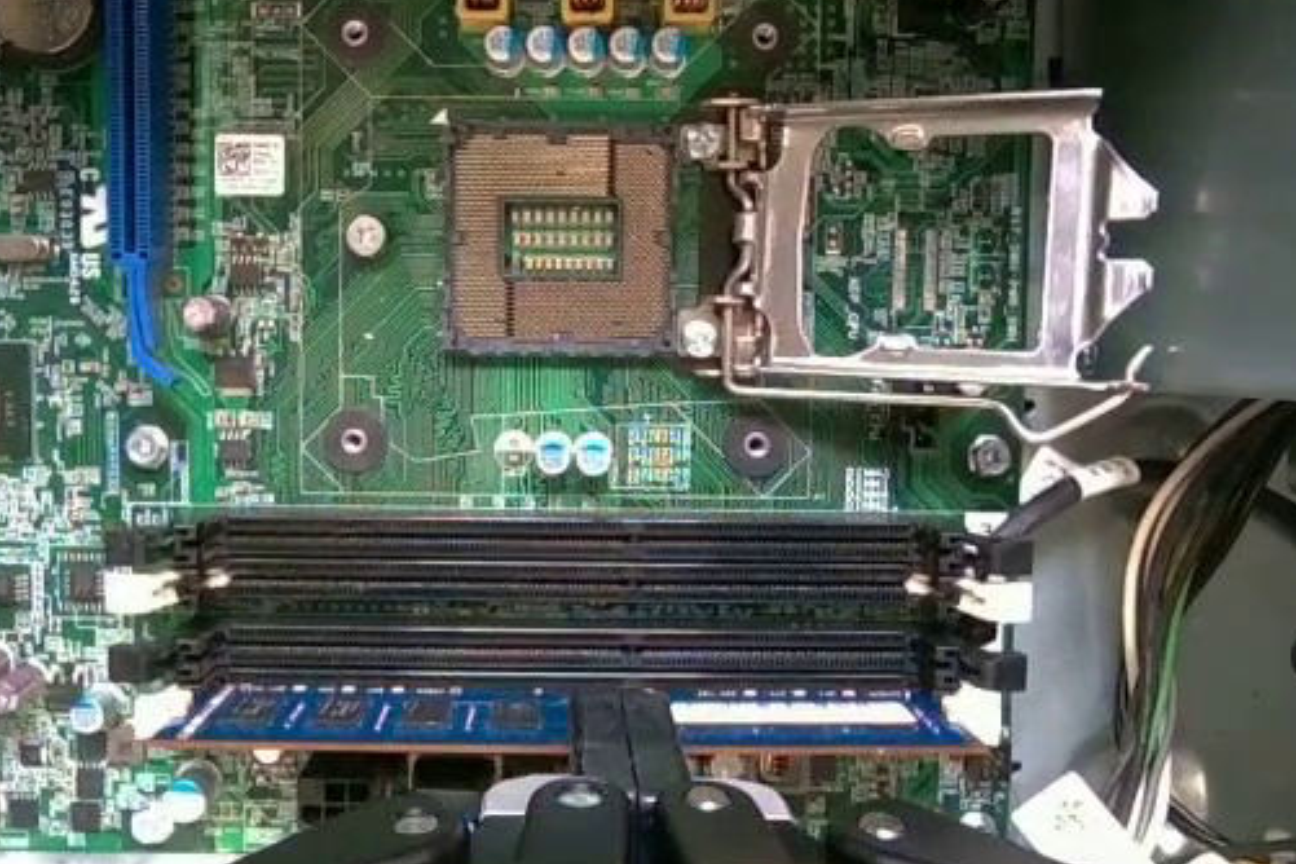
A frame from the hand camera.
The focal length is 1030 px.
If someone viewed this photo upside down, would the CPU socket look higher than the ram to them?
no
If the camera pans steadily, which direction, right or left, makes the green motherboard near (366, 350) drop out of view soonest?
right
